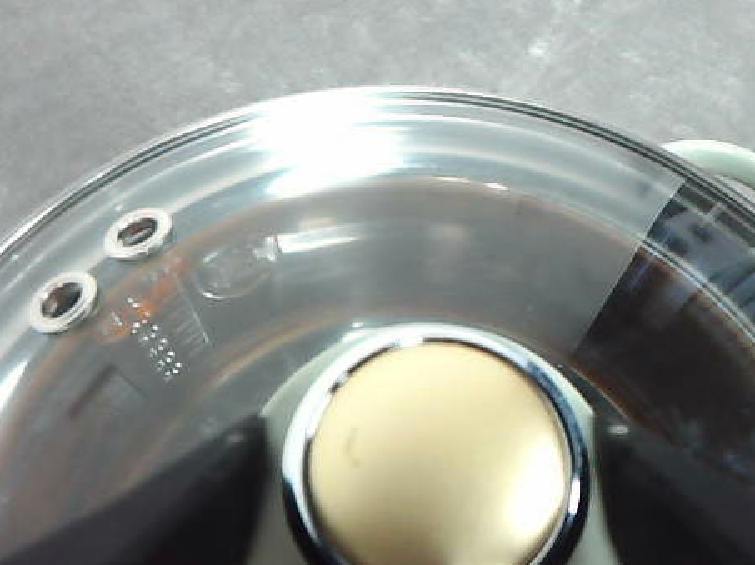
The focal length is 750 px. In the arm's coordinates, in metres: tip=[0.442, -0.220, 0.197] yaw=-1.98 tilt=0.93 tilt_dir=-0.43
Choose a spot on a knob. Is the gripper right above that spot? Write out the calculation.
Knob: at (442, 465)
Going straight down, the gripper lands at: (428, 436)
Error right in the image ~ 0.002 m
Error up in the image ~ -0.012 m
Image right, in the arm's axes = (cos(yaw), sin(yaw)) = (cos(-1.98), sin(-1.98)) = (-0.398, -0.917)
Image up, in the arm's axes = (-sin(yaw), cos(yaw)) = (0.917, -0.398)
Move = error right * image right + error up * image up = 0.002 * (-0.398, -0.917) + (-0.012) * (0.917, -0.398) = (-0.012, 0.003) m
Target = tip + move = (0.442, -0.220) + (-0.012, 0.003) = (0.430, -0.217) m
Length of the move = sqrt((-0.012)**2 + 0.003**2) = 0.012 m
Lined up (within 0.02 m)? 0.012 < 0.02, so yes
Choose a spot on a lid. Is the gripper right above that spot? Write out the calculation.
Lid: at (385, 215)
Going straight down, the gripper lands at: (428, 436)
Error right in the image ~ -0.010 m
Error up in the image ~ 0.082 m
Image right, in the arm's axes = (cos(yaw), sin(yaw)) = (cos(-1.98), sin(-1.98)) = (-0.398, -0.917)
Image up, in the arm's axes = (-sin(yaw), cos(yaw)) = (0.917, -0.398)
Move = error right * image right + error up * image up = -0.010 * (-0.398, -0.917) + 0.082 * (0.917, -0.398) = (0.079, -0.023) m
Target = tip + move = (0.442, -0.220) + (0.079, -0.023) = (0.521, -0.243) m
Length of the move = sqrt(0.079**2 + (-0.023)**2) = 0.082 m
Lined up (within 0.02 m)? 0.082 >= 0.02, so no
